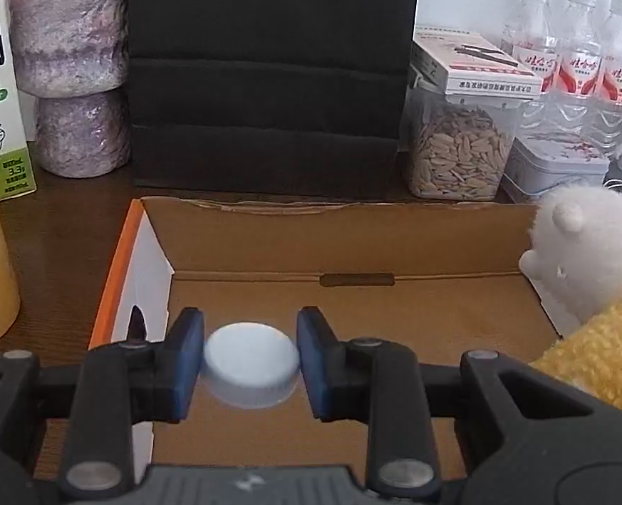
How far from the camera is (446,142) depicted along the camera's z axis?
491 millimetres

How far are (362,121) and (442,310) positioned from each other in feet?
0.63

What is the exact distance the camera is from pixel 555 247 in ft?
0.65

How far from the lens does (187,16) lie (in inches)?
16.41

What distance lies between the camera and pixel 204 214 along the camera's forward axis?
0.36 m

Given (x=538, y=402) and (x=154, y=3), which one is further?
(x=154, y=3)

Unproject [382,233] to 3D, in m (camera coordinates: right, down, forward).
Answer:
(0.053, -0.014, 0.390)

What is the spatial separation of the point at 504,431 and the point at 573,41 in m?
0.58

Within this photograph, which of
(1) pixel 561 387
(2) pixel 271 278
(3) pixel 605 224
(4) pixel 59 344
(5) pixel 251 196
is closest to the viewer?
(1) pixel 561 387

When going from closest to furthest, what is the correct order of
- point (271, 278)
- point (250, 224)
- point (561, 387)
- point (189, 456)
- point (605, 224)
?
point (561, 387) < point (605, 224) < point (189, 456) < point (250, 224) < point (271, 278)

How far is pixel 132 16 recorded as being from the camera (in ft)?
1.35

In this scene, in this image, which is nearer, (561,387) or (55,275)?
(561,387)

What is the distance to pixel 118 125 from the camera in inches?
19.51

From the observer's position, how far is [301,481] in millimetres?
63

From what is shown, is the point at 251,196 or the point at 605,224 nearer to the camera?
the point at 605,224

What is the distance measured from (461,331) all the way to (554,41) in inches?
14.01

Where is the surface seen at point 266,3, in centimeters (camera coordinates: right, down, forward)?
(-3.5, -21.0, 41.6)

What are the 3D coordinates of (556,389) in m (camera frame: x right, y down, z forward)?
(0.044, 0.025, 0.086)

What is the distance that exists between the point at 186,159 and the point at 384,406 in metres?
0.44

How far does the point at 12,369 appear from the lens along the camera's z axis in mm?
83

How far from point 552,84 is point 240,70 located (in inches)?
13.80

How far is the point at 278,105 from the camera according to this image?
46.8cm

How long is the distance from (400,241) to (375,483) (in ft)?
1.12
